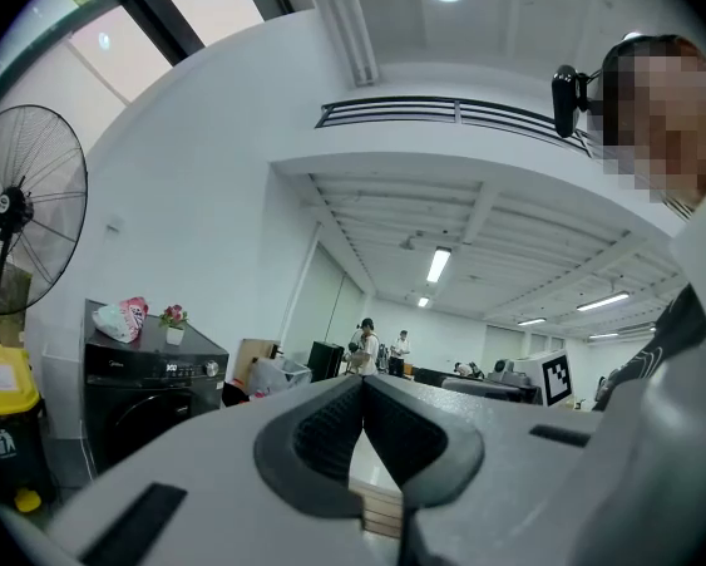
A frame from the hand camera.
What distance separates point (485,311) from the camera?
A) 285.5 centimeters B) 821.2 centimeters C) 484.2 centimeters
C

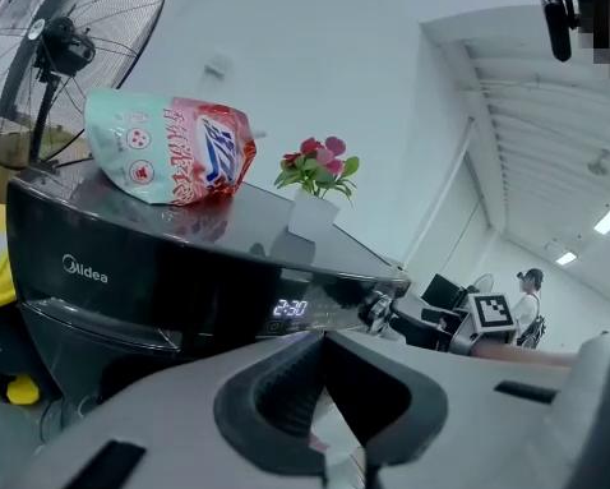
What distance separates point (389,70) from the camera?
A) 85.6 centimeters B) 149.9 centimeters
A

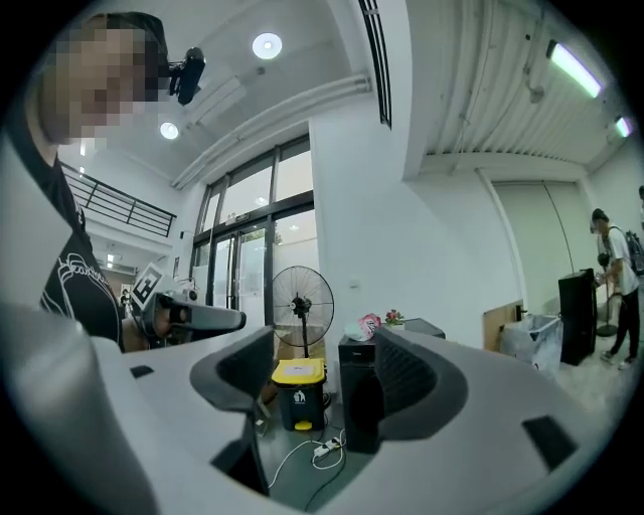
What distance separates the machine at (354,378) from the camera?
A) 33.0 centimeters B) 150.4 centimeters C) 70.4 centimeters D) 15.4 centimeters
C

